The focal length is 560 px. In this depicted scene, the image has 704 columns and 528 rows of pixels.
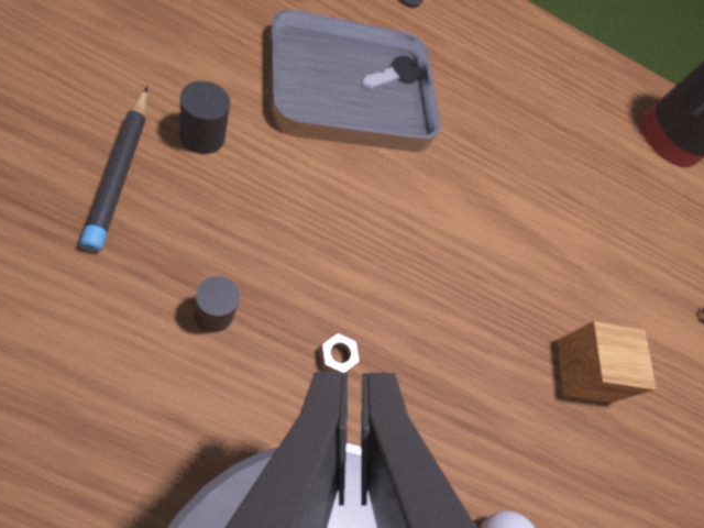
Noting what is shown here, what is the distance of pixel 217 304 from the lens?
0.794 ft

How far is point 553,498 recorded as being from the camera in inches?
10.76

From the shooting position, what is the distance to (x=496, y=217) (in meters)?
0.340

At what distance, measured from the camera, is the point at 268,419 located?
0.822 feet

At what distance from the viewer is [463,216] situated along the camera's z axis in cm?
33.3

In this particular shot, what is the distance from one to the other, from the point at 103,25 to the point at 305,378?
22.7 centimetres

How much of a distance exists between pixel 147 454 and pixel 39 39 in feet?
0.737

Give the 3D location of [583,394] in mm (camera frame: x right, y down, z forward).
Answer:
(124, 70, 295)

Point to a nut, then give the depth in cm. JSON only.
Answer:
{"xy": [345, 347], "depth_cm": 27.0}

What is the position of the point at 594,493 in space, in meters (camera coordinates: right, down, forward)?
(0.123, 0.117, 0.281)

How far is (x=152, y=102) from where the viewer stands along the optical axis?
0.303 metres

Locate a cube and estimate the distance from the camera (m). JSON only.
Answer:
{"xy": [605, 362], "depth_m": 0.278}

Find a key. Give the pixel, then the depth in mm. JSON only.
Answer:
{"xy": [396, 72], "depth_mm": 359}

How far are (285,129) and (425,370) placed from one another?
6.07 inches

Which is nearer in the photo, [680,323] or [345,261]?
[345,261]

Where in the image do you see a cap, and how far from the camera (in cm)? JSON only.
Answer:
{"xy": [204, 117], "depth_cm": 27.3}

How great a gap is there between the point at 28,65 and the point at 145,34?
0.211 feet

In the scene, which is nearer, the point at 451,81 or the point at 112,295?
the point at 112,295

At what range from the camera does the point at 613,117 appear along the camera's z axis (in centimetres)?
41.6

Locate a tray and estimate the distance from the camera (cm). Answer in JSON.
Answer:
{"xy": [334, 89], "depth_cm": 34.2}

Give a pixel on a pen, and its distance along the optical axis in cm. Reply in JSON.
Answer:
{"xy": [114, 177], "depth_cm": 26.8}

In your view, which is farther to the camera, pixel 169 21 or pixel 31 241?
pixel 169 21

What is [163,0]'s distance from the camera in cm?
33.6
